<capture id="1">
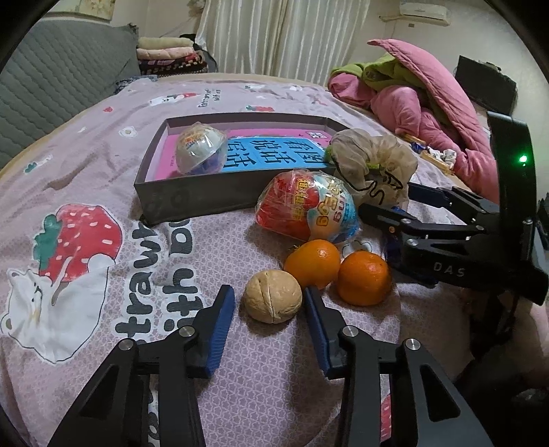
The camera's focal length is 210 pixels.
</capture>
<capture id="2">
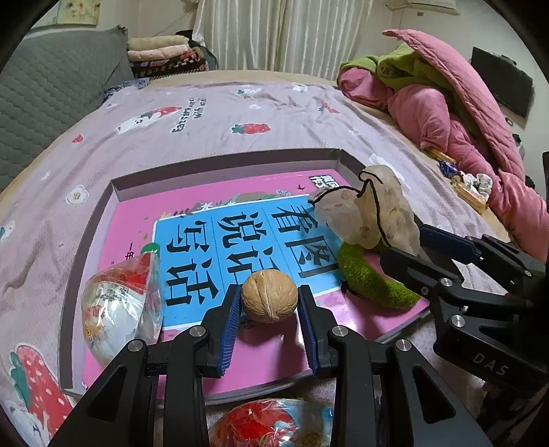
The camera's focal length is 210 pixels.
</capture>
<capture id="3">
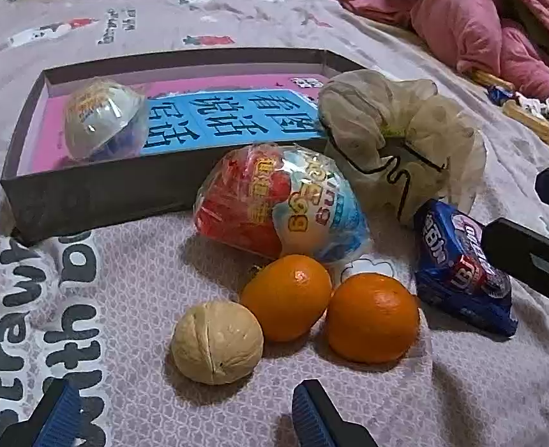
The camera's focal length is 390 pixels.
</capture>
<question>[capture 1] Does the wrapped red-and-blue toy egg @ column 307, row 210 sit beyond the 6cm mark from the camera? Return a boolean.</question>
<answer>true</answer>
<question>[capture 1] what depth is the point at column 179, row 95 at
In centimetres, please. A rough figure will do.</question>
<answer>50</answer>
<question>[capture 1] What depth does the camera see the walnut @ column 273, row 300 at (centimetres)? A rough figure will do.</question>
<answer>10</answer>
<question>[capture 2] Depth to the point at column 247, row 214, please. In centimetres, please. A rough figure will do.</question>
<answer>20</answer>
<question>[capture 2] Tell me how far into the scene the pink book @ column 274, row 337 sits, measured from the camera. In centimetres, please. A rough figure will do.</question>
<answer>12</answer>
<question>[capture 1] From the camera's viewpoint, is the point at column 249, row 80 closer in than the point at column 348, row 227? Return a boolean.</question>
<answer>false</answer>
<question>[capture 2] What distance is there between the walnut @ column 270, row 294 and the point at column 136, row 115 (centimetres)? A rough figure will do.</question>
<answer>57</answer>
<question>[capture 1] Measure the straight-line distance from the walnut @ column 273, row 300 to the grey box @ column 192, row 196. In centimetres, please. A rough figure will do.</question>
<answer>10</answer>
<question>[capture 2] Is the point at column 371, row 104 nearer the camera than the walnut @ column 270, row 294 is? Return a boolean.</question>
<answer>false</answer>
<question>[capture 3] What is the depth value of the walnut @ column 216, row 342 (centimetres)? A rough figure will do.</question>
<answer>12</answer>
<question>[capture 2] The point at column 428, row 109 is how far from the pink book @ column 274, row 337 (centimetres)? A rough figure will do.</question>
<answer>65</answer>
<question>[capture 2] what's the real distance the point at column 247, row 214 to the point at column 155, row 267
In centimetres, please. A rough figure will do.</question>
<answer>10</answer>
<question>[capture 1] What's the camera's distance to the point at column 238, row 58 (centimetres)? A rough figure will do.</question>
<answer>194</answer>
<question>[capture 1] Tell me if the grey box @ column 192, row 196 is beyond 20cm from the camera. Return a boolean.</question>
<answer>false</answer>
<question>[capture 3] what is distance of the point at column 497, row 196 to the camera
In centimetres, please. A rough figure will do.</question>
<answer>25</answer>
